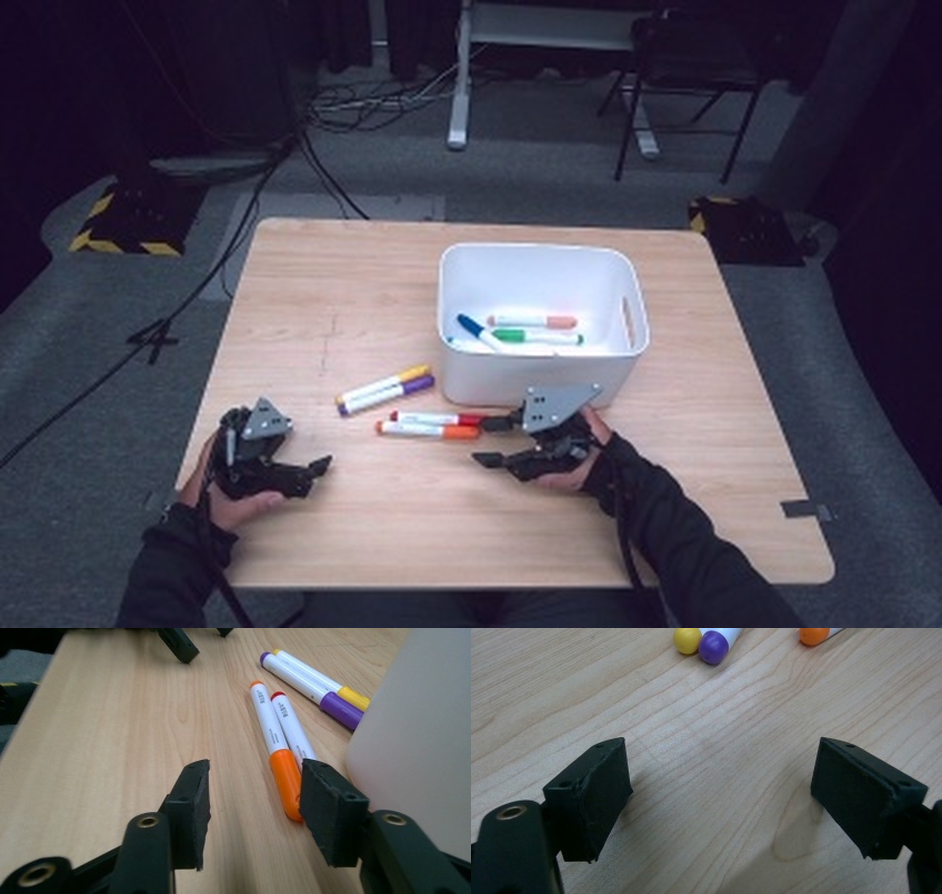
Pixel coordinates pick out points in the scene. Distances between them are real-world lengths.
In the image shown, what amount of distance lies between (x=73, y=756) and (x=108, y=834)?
0.070 meters

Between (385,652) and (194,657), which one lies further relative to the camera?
(385,652)

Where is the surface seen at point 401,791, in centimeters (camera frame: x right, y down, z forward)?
(8.1, 1.5, 11.7)

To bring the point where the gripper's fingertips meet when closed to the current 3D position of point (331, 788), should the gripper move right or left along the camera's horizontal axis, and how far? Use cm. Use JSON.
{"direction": "right", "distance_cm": 2.2}

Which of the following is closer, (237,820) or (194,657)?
(237,820)

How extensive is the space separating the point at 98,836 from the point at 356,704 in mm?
214

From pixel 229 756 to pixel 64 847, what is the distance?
0.370 ft

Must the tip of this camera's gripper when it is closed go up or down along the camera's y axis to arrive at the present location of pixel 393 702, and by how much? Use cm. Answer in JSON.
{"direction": "up", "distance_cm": 3.5}

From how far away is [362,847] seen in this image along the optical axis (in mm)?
73

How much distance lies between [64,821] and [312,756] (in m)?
0.159

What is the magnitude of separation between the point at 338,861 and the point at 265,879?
0.195 feet

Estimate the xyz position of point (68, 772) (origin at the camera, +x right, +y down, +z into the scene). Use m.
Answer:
(-0.112, 0.008, 0.161)

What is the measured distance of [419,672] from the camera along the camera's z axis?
0.329 ft

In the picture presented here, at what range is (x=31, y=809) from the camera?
0.143 metres

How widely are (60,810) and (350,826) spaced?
0.157 metres

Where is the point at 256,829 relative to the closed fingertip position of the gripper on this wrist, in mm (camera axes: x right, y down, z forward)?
(4, 34, 31)

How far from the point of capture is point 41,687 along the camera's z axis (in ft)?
0.717

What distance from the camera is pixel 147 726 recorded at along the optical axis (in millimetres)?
193

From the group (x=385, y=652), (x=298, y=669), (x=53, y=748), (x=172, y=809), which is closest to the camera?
(x=172, y=809)

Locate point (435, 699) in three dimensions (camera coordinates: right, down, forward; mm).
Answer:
(79, -24, 95)

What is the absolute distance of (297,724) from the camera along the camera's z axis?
0.184 m

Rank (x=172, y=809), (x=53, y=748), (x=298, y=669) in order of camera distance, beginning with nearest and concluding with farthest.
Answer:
(x=172, y=809), (x=53, y=748), (x=298, y=669)

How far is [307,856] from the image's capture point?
0.134 metres

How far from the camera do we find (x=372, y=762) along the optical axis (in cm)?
13.5

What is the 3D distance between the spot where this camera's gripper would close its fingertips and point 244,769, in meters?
0.058

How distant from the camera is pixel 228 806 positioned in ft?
0.496

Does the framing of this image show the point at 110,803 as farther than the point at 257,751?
No
